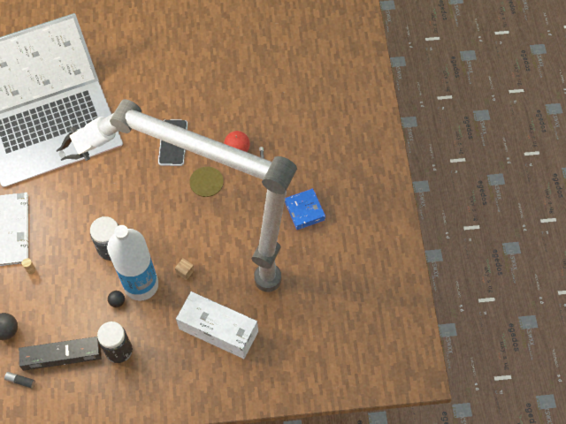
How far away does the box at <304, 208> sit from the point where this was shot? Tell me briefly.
The box at <304, 208> sits about 2.50 meters away.

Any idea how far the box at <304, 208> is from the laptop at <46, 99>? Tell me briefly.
The distance is about 0.79 meters.

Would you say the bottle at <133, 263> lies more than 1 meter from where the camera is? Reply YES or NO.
YES.

